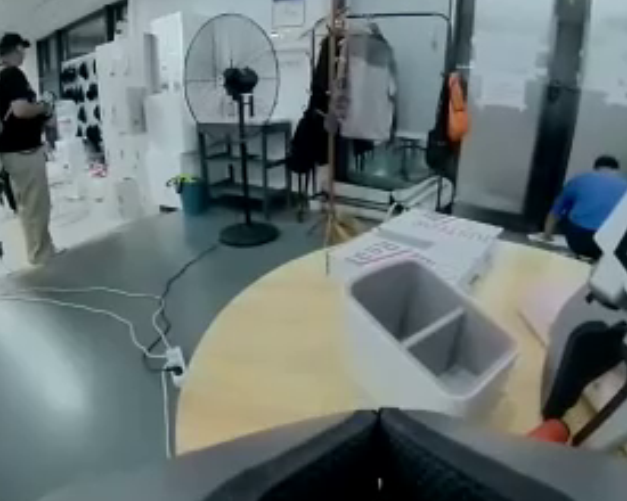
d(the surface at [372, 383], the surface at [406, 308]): 8.6 cm.
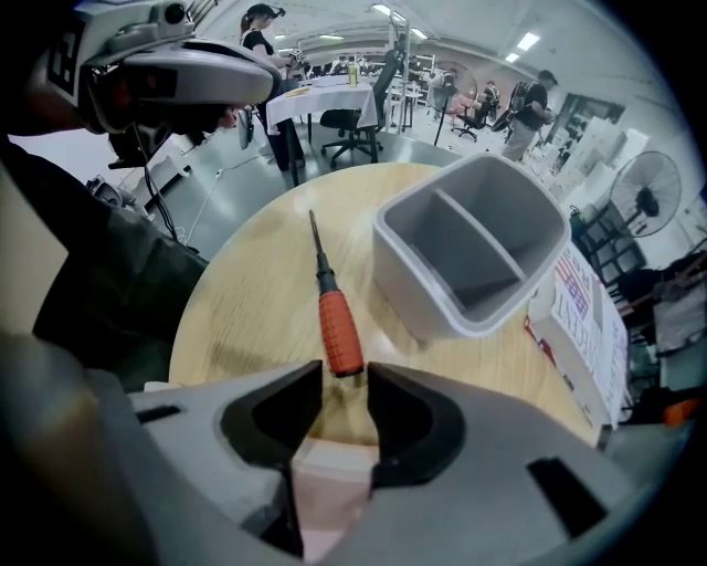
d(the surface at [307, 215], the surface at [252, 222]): 7.0 cm.
